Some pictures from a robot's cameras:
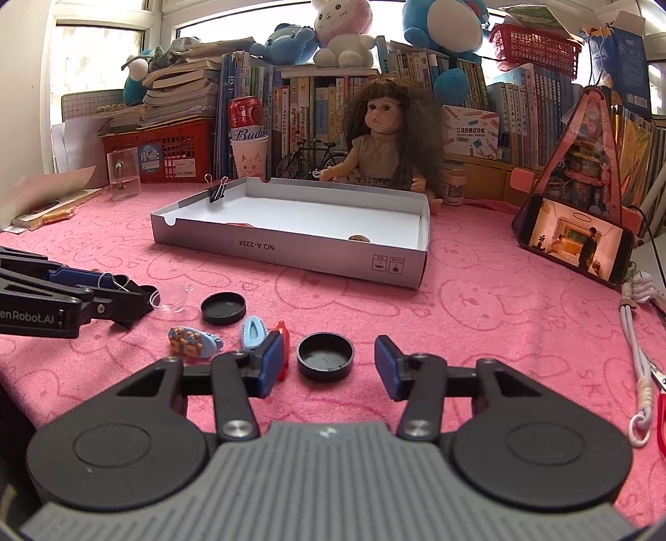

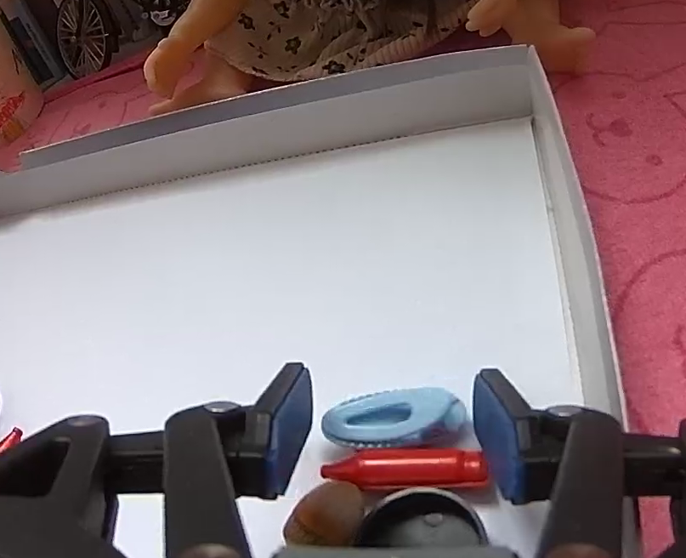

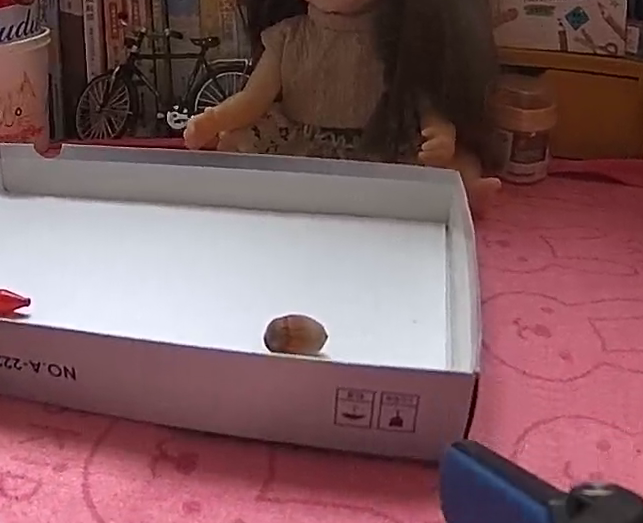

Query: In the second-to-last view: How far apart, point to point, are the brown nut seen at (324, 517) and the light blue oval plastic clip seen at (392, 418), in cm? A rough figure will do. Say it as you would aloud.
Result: three centimetres
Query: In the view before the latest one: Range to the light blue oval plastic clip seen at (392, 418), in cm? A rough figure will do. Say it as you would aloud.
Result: seventeen centimetres
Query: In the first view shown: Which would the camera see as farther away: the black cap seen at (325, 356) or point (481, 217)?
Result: point (481, 217)
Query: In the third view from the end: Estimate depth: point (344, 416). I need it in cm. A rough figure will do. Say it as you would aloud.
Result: fifteen centimetres
